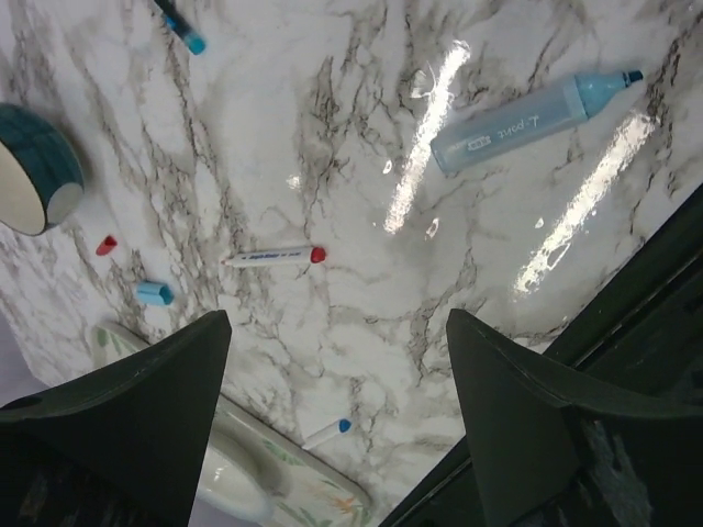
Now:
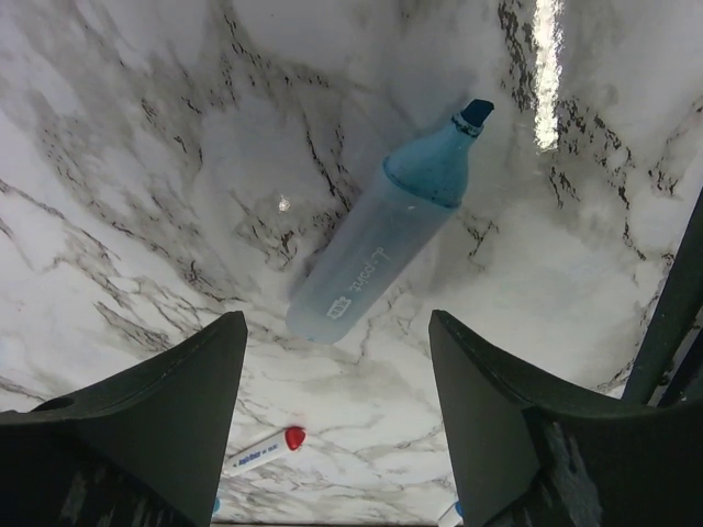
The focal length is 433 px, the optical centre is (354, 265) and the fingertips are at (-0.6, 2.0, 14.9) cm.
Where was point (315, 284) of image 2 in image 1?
[470, 129]
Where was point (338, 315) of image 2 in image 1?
[474, 148]
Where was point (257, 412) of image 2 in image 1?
[313, 217]
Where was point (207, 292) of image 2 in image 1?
[400, 94]
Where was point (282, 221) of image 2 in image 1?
[490, 78]
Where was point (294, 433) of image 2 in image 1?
[319, 252]
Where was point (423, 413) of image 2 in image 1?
[415, 292]
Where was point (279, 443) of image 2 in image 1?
[303, 252]
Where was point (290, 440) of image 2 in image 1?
[314, 254]
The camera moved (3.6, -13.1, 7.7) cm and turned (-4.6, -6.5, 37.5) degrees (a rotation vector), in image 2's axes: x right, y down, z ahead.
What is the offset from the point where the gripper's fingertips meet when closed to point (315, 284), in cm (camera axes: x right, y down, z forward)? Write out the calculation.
Match in image 1: (470, 129)
Lens distortion: small
With the camera's turn undone = (470, 129) rotated by (4.6, 6.5, -37.5) degrees = (399, 26)
Shift in y = 26 - 284 = -258 px
Pixels from centre = 26 - 265 = -239 px
Depth = (focal length * move down - pixels from centre * move ahead) / shift = (433 * (-13.1) - (-239) * 7.7) / (-258) = (-5672.3 - (-1840.3)) / (-258) = -3832 / (-258) = 14.9 cm
Right of the camera = (x - centre x) * depth / focal length = (315 - 354) * 14.9 / 433 = -1.3 cm
Down from the camera = (y - centre y) * depth / focal length = (284 - 265) * 14.9 / 433 = 0.7 cm
From the fingertips = (right, down, depth) - fingertips = (-1.3, 0.7, 14.9) - (-0.6, 2.0, 14.9) = (-0.7, -1.3, 0.0) cm
Between the fingers? maybe
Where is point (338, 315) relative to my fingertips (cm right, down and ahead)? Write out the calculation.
Match in image 1: (474, 148)
Lens distortion: small
With the camera's turn undone = (474, 148) rotated by (4.6, 6.5, -37.5) degrees = (415, 40)
Shift in y = 40 - 315 = -275 px
Pixels from centre = 40 - 265 = -225 px
Depth = (focal length * move down - pixels from centre * move ahead) / shift = (433 * (-13.1) - (-225) * 7.7) / (-275) = (-5672.3 - (-1732.5)) / (-275) = -3939.8 / (-275) = 14.3 cm
Right of the camera = (x - centre x) * depth / focal length = (338 - 354) * 14.3 / 433 = -0.5 cm
Down from the camera = (y - centre y) * depth / focal length = (315 - 265) * 14.3 / 433 = 1.7 cm
From the fingertips = (right, down, depth) - fingertips = (-0.5, 1.7, 14.3) - (-0.6, 2.0, 14.9) = (0.1, -0.3, -0.6) cm
Between the fingers? yes
